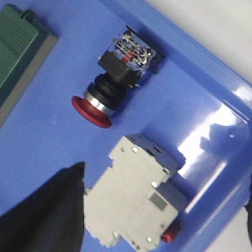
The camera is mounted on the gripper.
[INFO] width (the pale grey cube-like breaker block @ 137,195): 6.2 centimetres
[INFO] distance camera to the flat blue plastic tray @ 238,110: 27.9 centimetres
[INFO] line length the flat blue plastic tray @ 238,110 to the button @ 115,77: 9.7 centimetres
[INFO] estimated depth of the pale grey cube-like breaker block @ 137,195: 26.8 centimetres
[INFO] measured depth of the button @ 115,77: 28.1 centimetres
